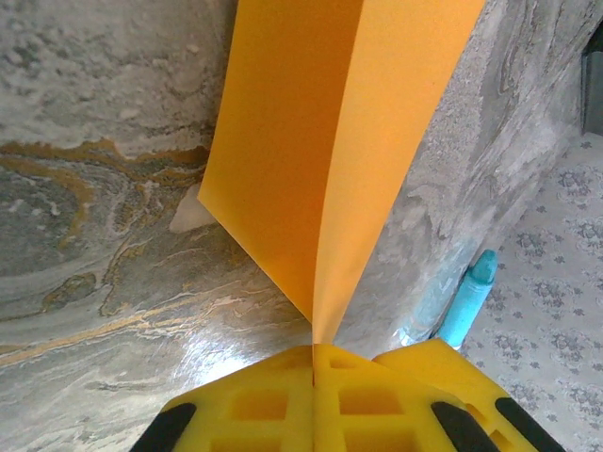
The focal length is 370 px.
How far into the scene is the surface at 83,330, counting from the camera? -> Approx. 3.1 in
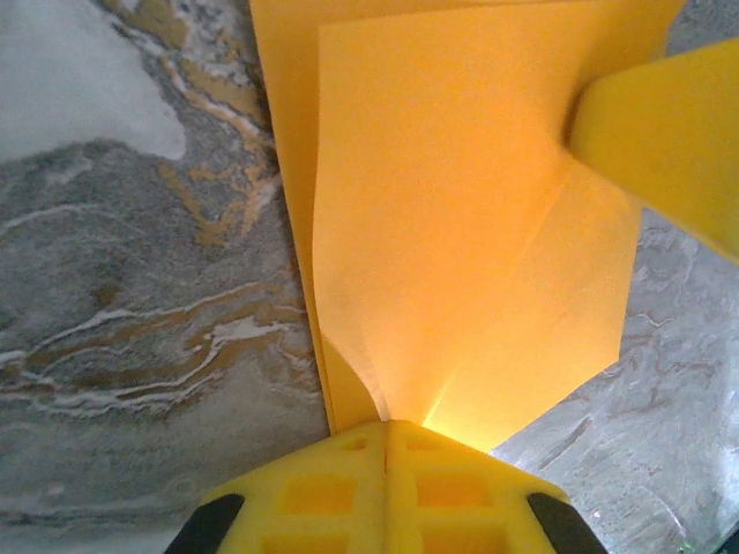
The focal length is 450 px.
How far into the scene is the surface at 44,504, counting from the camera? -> Approx. 2.4 in
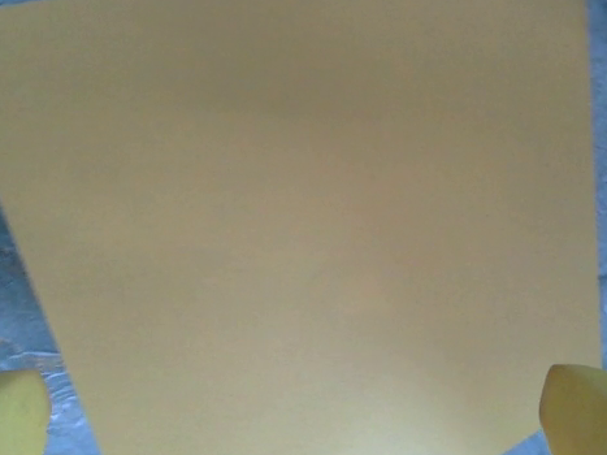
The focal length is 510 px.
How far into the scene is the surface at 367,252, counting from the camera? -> Approx. 6.4 in
